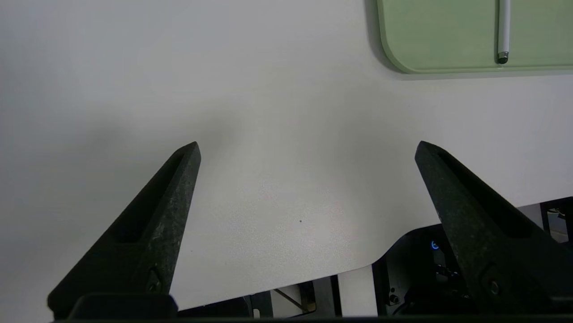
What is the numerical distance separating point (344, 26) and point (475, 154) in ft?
0.593

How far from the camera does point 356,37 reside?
0.255m

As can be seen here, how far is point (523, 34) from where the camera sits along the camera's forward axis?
11.97 inches

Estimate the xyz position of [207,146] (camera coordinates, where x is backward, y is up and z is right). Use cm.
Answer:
(-22.2, 1.0, -5.8)

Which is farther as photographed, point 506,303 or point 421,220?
point 421,220

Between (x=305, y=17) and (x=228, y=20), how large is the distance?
64mm

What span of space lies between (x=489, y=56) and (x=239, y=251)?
1.013 feet

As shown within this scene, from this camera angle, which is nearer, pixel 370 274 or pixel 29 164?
pixel 29 164

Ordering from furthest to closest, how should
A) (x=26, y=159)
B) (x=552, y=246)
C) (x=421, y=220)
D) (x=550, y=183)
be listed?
(x=550, y=183)
(x=421, y=220)
(x=26, y=159)
(x=552, y=246)

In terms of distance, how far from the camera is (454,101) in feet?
0.920

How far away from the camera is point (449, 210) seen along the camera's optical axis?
0.099 m

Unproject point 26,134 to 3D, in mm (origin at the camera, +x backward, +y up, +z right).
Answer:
(-192, 17, -173)

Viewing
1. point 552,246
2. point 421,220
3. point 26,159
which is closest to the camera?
point 552,246

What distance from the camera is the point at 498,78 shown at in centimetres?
29.5

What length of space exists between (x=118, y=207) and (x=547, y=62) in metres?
0.442

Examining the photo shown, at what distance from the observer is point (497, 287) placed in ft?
0.249

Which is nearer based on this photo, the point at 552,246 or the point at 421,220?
the point at 552,246

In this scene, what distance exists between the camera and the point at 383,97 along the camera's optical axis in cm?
26.1

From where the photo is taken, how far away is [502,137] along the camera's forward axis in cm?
29.6

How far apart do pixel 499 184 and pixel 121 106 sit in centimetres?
35.5

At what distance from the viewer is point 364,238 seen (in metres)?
0.255

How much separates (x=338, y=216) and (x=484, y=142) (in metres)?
0.174

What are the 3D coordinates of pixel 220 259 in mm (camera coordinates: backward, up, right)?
(-224, -77, -49)
